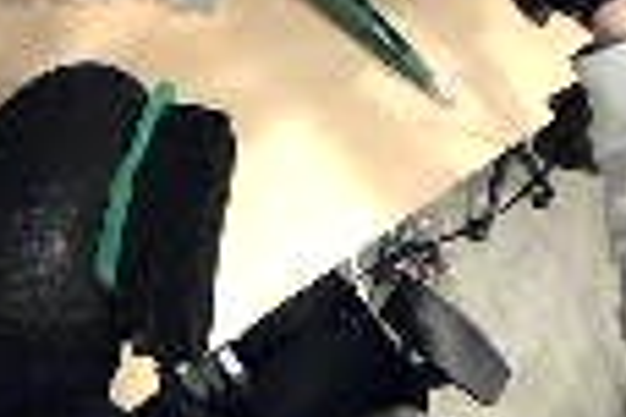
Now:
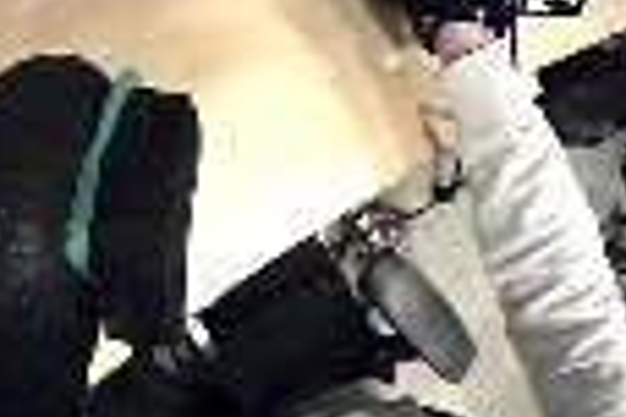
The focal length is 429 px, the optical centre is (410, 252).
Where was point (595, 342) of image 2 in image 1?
moved
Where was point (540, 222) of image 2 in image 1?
moved
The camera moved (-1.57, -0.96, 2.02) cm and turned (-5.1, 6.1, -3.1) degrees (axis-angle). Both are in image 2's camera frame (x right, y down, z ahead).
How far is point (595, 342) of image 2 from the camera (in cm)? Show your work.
Match in image 1: it moved, so can't triangulate
Depth ≈ 35.8 cm
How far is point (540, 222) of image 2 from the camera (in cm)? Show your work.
Match in image 1: it moved, so can't triangulate
Depth ≈ 37.0 cm
